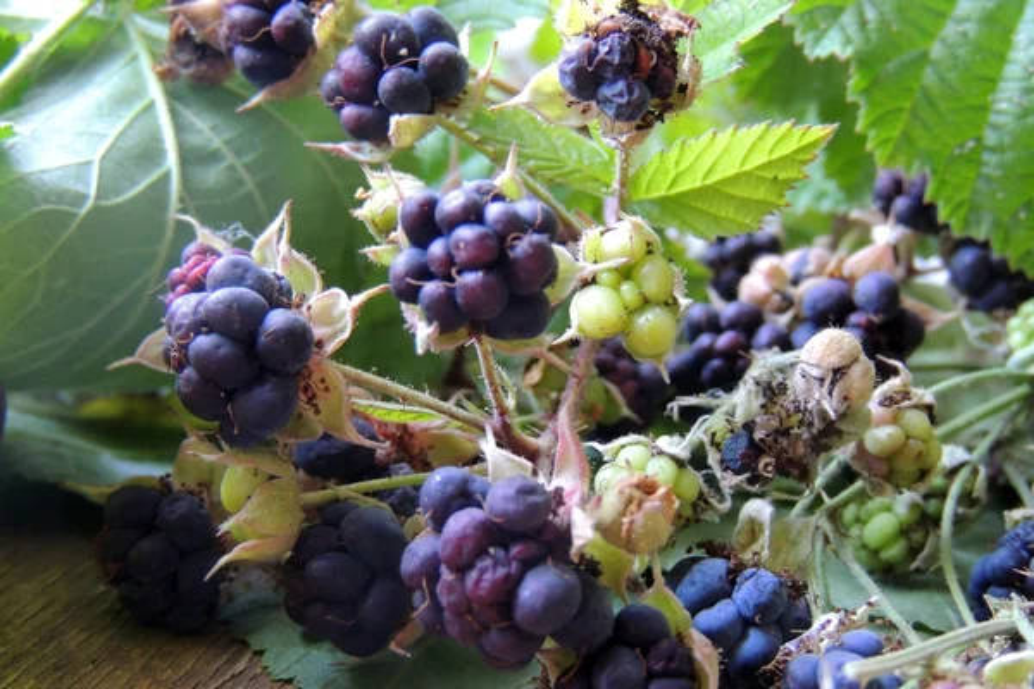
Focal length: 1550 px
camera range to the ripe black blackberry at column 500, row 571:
0.14m
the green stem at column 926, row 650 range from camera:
0.14m
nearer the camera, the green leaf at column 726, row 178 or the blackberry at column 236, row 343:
the blackberry
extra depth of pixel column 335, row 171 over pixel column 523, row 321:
0.06m
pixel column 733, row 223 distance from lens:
0.19m
